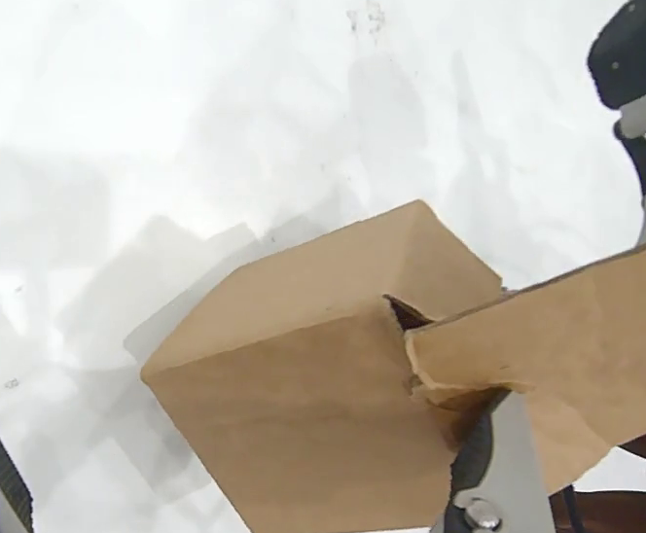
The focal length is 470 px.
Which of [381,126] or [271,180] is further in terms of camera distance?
[381,126]

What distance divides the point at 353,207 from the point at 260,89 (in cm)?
7.2

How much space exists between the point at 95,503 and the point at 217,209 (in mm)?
133

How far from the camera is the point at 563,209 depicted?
1.224ft

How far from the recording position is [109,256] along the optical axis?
0.170m

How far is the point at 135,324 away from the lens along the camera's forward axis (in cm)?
17.6

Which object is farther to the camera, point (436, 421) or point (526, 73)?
point (526, 73)

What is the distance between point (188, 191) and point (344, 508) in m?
0.136

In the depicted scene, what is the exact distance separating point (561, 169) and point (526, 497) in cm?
31.9

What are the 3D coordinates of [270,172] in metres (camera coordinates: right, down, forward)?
(-0.023, -0.041, 0.217)

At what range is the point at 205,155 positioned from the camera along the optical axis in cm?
19.7

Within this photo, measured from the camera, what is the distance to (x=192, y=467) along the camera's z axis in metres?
0.190

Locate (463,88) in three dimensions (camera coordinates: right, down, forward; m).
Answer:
(0.075, -0.097, 0.299)

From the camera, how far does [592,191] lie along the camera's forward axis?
0.397 metres

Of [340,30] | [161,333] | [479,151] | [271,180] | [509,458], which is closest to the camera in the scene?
[509,458]

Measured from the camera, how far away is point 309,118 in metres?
0.231

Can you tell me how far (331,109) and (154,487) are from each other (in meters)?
0.191

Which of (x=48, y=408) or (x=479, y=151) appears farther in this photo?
(x=479, y=151)

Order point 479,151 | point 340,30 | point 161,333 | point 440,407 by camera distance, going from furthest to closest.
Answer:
1. point 479,151
2. point 340,30
3. point 161,333
4. point 440,407

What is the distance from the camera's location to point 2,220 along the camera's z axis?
0.146m

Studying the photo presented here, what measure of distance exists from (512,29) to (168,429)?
0.998ft

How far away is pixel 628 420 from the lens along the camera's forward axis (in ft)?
0.430

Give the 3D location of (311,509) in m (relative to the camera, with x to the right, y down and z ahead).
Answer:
(-0.002, 0.087, 0.160)
